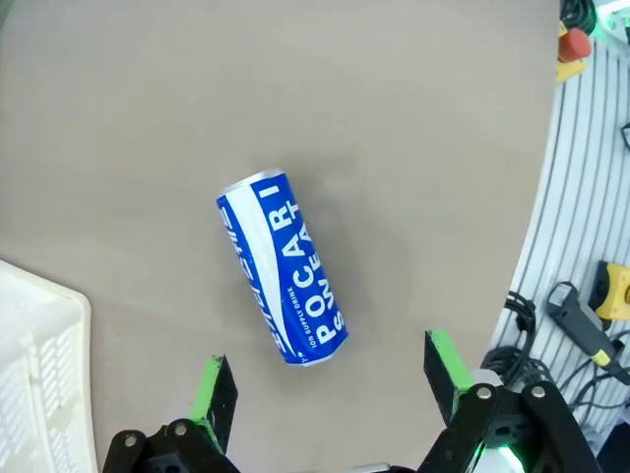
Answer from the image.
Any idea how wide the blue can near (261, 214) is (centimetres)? 5.1 centimetres
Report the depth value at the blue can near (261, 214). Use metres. 0.223 metres
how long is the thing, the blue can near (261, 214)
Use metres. 0.133 metres
